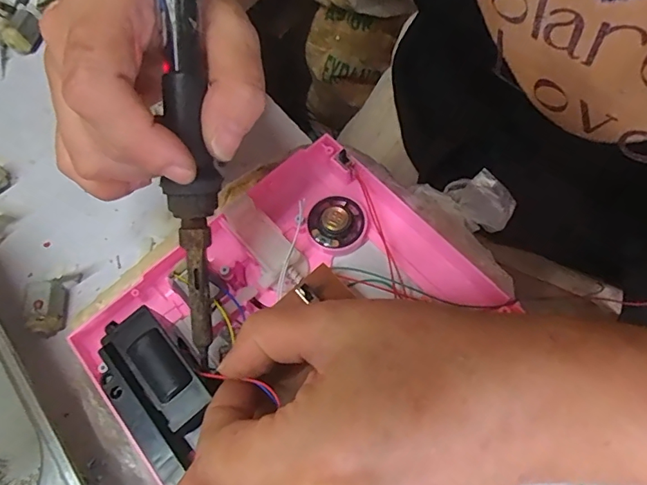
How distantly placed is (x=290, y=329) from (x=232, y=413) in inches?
1.39

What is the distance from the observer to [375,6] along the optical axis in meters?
0.64

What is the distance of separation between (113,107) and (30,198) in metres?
0.19

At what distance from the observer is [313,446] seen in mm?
126

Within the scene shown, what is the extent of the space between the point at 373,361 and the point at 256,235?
113 millimetres

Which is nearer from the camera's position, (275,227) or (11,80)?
(275,227)

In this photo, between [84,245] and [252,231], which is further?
[84,245]

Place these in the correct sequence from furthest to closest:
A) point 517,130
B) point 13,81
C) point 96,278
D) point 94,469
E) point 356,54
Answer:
point 356,54 → point 13,81 → point 517,130 → point 96,278 → point 94,469

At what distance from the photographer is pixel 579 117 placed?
218 millimetres

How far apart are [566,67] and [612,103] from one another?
0.94 inches

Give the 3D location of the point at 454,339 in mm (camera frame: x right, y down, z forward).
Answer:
(40, 30, 147)

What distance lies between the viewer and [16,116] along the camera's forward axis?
0.33 metres

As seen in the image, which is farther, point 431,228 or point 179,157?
point 431,228

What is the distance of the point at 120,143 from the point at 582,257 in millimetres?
272

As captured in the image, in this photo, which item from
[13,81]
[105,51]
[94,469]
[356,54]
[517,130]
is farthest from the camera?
[356,54]

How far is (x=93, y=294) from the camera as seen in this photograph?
26.9cm

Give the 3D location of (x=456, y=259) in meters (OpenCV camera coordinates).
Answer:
(0.063, 0.008, 0.229)

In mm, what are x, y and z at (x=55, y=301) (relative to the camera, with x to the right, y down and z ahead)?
(-147, 33, 254)

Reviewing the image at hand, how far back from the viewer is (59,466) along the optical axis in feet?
0.64

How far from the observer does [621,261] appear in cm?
29.0

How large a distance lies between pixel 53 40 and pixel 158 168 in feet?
0.22

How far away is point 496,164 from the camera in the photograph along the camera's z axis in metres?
0.31

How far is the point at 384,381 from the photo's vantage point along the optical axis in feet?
0.45
